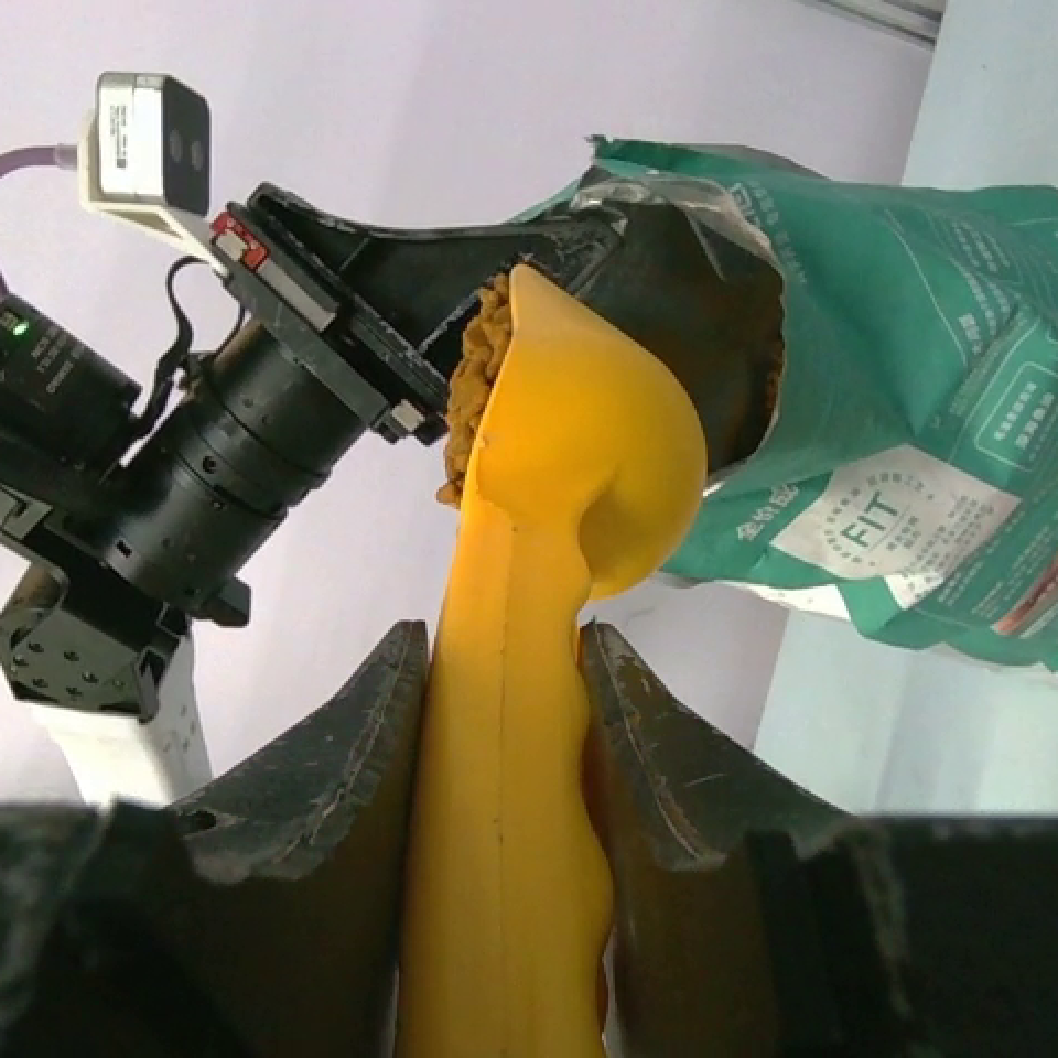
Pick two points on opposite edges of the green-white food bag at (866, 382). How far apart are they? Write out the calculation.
Actual size ≈ 13.5 cm
Opposite edges: (823, 585), (909, 189)
Apparent size = √((909 − 823)² + (585 − 189)²) = 405 px
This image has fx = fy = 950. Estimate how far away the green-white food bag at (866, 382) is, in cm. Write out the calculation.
Distance = focal length × actual size / apparent size = 950 × 13.5 / 405 = 31.7 cm
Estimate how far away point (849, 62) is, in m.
0.889
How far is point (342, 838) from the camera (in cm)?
6.7
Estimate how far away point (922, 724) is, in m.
0.611
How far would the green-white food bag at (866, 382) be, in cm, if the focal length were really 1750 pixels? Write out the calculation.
Distance = focal length × actual size / apparent size = 1750 × 13.5 / 405 = 58.3 cm
